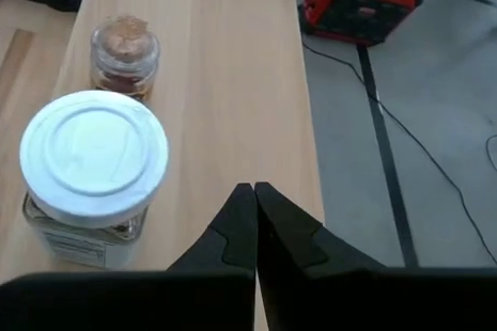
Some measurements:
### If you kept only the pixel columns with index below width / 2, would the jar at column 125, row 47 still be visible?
Yes

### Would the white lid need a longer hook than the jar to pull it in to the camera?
No

